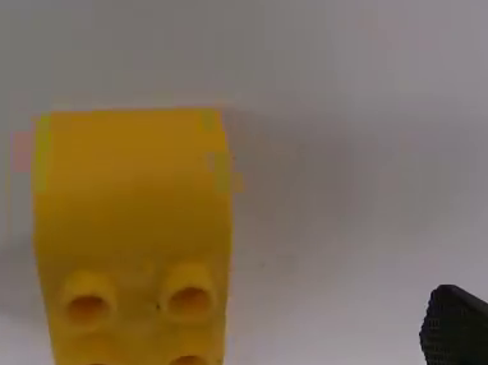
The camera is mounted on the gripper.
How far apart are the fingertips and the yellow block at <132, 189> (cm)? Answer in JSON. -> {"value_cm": 3.4}
